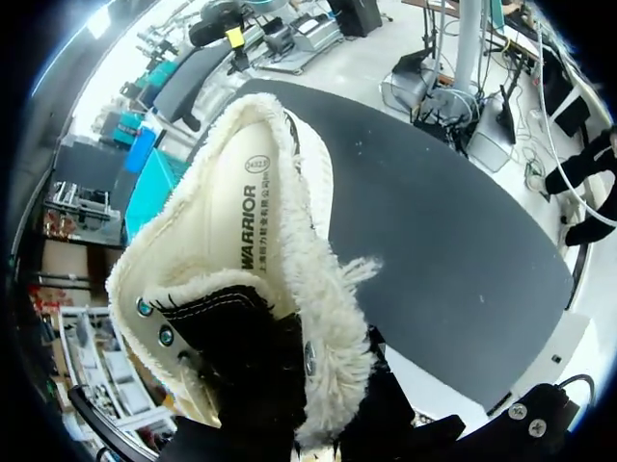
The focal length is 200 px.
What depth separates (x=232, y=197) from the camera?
0.342 ft

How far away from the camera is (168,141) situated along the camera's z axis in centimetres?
94.7

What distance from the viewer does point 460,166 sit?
0.30 metres

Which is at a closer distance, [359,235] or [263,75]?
[359,235]

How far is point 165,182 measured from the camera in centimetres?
56.7

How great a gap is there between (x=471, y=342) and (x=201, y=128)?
1620 mm

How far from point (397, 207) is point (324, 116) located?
0.27m

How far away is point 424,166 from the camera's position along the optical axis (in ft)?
1.08

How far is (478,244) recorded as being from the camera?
279mm

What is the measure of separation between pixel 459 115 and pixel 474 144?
7.98 inches

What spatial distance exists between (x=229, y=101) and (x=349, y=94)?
1.01m

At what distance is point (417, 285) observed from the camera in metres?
0.31

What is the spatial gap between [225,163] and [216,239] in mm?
45

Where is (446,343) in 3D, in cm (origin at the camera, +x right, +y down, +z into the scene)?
(23.2, 18.8, 27.7)

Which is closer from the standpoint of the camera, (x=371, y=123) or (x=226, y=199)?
(x=226, y=199)

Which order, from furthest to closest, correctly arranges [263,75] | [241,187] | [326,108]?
[263,75] → [326,108] → [241,187]

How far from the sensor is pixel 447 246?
11.87 inches

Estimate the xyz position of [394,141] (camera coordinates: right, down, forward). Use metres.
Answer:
(0.154, -0.195, 0.354)

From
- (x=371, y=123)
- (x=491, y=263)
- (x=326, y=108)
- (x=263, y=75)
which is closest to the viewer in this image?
(x=491, y=263)

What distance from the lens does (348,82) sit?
4.044ft

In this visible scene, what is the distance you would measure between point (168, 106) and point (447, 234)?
65.74 inches

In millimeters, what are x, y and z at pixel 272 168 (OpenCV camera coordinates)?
(-24, -38, 103)

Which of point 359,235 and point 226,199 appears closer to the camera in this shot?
point 226,199
